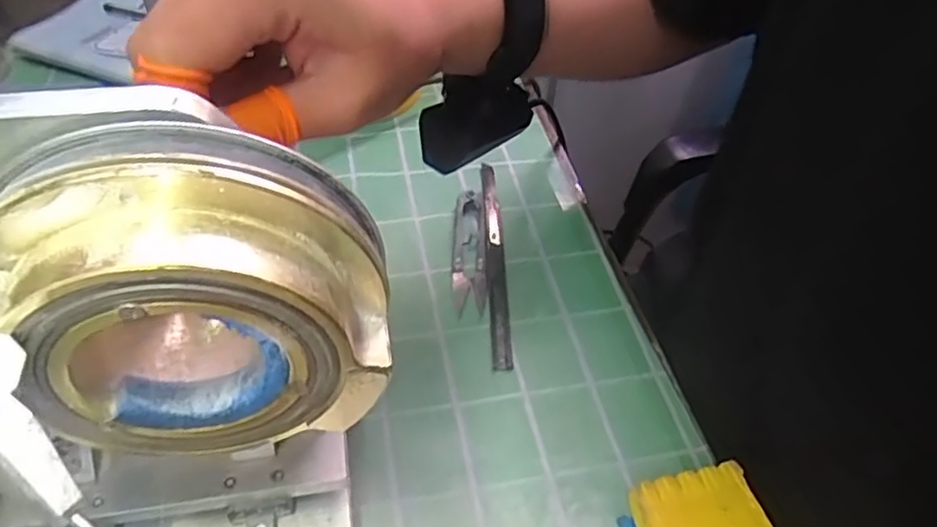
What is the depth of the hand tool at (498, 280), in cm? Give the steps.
Opposite edges: (487, 163), (503, 371)
Physical span across the line of sight ≈ 13.3 cm
Span in pixels = √((503 - 487)² + (371 - 163)²) = 209 px
Focal length ≈ 660 px
Distance from the camera = focal length × physical span / span in pixels = 660 × 13.3 / 209 = 42.0 cm
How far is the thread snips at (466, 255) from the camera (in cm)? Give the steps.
Opposite edges: (474, 191), (480, 316)
Physical span across the line of sight ≈ 8.1 cm
Span in pixels = √((480 - 474)² + (316 - 191)²) = 125 px
Distance from the camera = focal length × physical span / span in pixels = 660 × 8.1 / 125 = 42.8 cm
